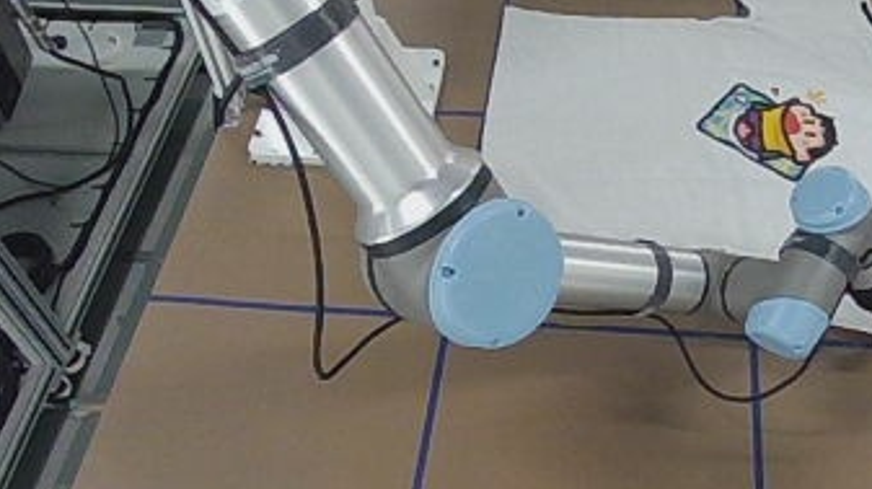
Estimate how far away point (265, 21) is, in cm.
62.7
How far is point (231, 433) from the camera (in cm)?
115.5
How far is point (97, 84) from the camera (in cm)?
261.6
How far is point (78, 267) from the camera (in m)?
2.244
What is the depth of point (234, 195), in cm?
138.4
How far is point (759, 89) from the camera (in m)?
1.520
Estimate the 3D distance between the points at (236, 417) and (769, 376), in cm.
66.2
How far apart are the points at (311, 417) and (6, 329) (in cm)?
119.2
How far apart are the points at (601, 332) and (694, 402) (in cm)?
15.4
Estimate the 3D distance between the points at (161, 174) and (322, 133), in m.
2.130
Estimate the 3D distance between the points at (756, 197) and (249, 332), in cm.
72.4
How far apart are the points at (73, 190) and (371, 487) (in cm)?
173.1
